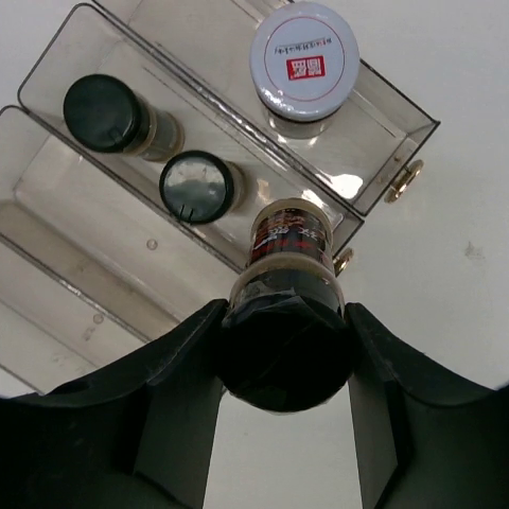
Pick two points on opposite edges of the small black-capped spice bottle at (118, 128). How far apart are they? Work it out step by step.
Physical size ≈ 3.6 cm
Edges: (102, 152), (140, 97)
Apparent size = sqrt((140 - 102)^2 + (152 - 97)^2) = 67 px
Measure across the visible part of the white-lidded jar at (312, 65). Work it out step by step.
Physical size ≈ 6.0 cm
Edges: (256, 88), (358, 47)
Apparent size = sqrt((358 - 256)^2 + (88 - 47)^2) = 110 px
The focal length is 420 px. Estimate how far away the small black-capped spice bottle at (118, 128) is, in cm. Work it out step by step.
Depth = focal length * physical size / apparent size = 420 * 3.6 / 67 = 22.6 cm
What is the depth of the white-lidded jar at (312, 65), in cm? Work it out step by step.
Depth = focal length * physical size / apparent size = 420 * 6.0 / 110 = 22.9 cm
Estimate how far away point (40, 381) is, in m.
0.346
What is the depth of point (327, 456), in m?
0.371
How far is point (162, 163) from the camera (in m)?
0.325
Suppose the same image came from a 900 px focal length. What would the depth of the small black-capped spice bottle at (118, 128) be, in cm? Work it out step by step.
Depth = focal length * physical size / apparent size = 900 * 3.6 / 67 = 48.4 cm
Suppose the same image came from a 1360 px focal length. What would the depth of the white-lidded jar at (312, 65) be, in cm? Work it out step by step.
Depth = focal length * physical size / apparent size = 1360 * 6.0 / 110 = 74.2 cm
